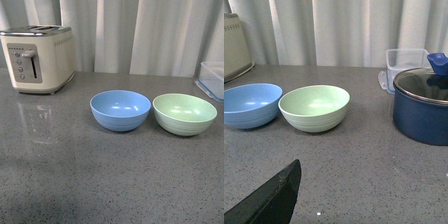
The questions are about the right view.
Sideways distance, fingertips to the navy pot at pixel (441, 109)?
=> Right: 110 mm
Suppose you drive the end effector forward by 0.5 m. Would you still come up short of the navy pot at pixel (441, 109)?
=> No
